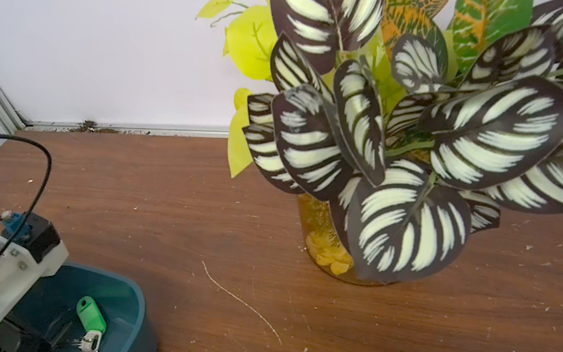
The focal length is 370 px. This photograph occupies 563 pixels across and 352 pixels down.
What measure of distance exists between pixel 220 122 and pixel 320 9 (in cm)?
45.8

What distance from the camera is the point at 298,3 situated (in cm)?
19.3

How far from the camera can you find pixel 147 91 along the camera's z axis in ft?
2.108

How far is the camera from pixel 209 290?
0.413 m

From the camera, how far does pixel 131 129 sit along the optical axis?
71.1cm

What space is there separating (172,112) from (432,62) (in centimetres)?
52.6

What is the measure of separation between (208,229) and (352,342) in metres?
0.236

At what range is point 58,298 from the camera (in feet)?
1.226

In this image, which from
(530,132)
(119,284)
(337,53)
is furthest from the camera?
(119,284)

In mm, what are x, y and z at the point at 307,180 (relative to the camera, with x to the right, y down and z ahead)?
(13, 3, 187)

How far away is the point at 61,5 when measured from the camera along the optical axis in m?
0.591

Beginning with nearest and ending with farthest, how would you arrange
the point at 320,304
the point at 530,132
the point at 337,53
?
the point at 530,132 < the point at 337,53 < the point at 320,304

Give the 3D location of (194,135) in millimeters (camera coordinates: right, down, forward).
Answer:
(-158, -66, 670)

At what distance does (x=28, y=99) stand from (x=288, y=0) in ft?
2.465

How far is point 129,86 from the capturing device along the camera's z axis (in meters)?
0.647

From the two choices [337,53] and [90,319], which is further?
[90,319]

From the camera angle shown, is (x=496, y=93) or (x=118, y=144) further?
(x=118, y=144)

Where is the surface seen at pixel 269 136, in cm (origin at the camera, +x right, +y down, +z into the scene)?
(-0.7, -1.8, 19.5)

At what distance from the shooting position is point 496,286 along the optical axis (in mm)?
376

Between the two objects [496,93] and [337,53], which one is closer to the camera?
[496,93]

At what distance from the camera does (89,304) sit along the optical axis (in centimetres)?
38.0

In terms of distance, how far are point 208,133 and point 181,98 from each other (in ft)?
0.235
